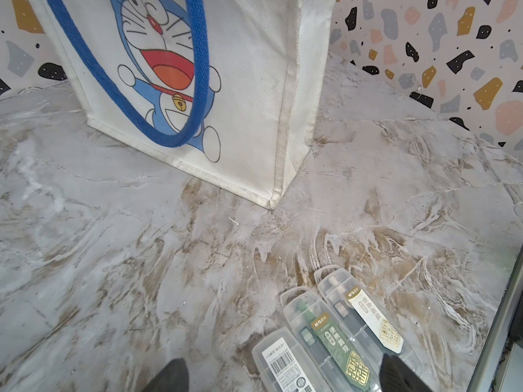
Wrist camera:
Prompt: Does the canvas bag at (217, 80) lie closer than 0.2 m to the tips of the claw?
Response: No

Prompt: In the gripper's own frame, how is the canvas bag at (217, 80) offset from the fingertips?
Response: 0.067 m left; 0.098 m up; 0.214 m forward

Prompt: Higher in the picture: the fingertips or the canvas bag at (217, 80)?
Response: The canvas bag at (217, 80)

